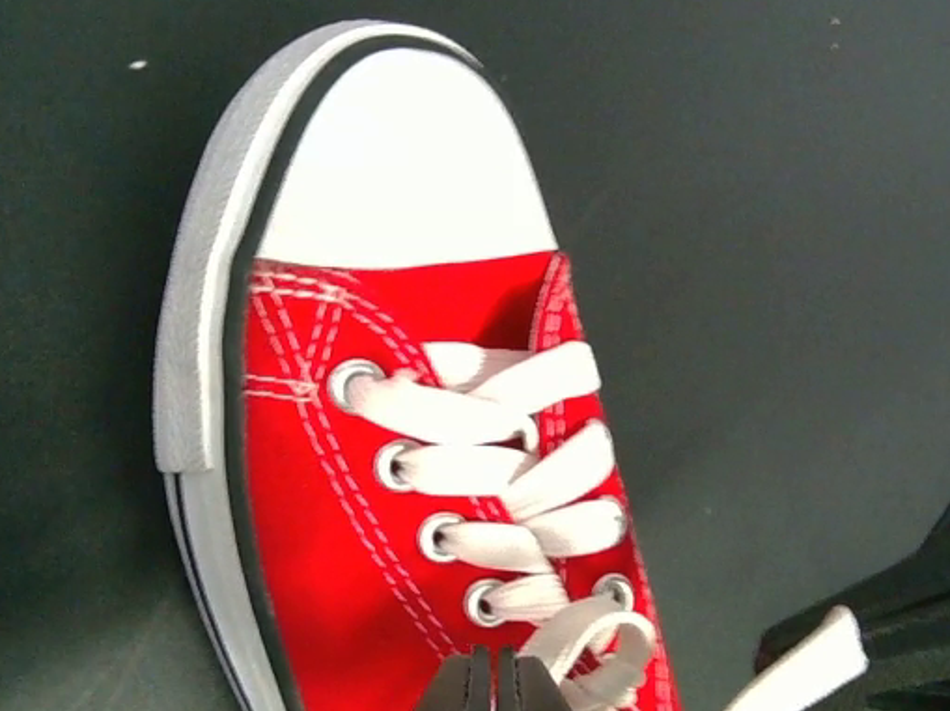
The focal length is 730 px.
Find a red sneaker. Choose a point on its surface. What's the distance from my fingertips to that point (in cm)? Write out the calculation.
Where the fingertips would meet: pixel (489, 693), depth ~ 9.6 cm
Red sneaker: pixel (385, 445), depth ~ 13.1 cm
Ahead = object depth - fingertip depth = 13.1 - 9.6 = 3.5 cm
Right of the fingertips ~ -1.8 cm
Down from the fingertips ~ -3.2 cm
Total distance = sqrt(ahead**2 + right**2 + down**2) = sqrt(3.5**2 + (-1.8)**2 + (-3.2)**2) = 5.1 cm
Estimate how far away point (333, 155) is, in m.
0.124
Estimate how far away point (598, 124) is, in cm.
23.2
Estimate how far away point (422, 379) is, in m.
0.132
